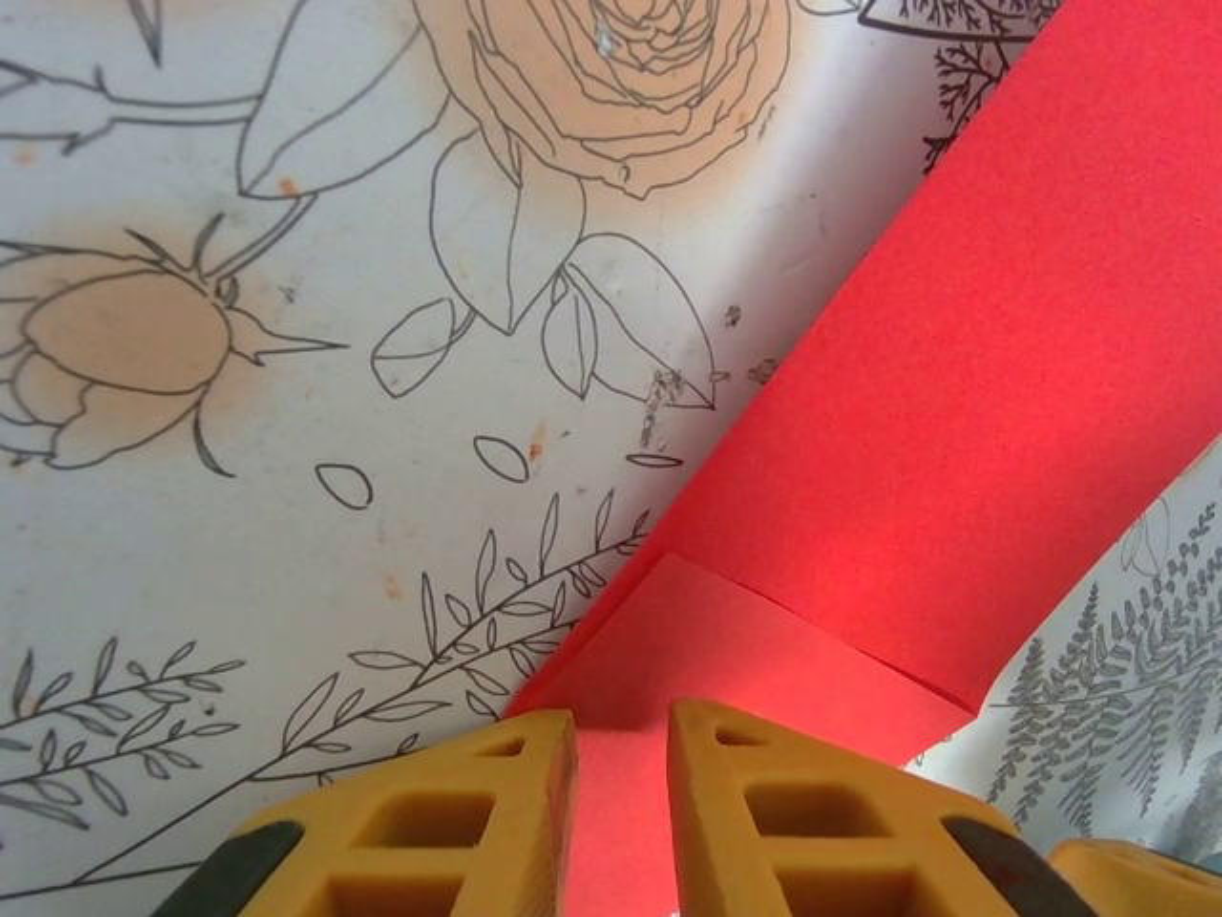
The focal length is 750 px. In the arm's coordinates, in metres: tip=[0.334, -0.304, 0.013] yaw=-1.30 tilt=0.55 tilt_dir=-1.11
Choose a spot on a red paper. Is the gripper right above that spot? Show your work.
Red paper: pixel (690, 635)
Going straight down, the gripper lands at: (611, 731)
Offset right in the image ≈ 0.010 m
Offset up in the image ≈ 0.012 m
Image right, in the arm's axes = (cos(yaw), sin(yaw)) = (cos(-1.30), sin(-1.30)) = (0.267, -0.964)
Image up, in the arm's axes = (-sin(yaw), cos(yaw)) = (0.964, 0.267)
Move = offset right · image right + offset up · image up = 0.010 · (0.267, -0.964) + 0.012 · (0.964, 0.267) = (0.014, -0.006) m
Target = tip + move = (0.334, -0.304) + (0.014, -0.006) = (0.348, -0.310) m
Length of the move = √(0.014² + (-0.006)²) = 0.015 m
Lined up (within 0.02 m)? 0.015 < 0.02, so yes
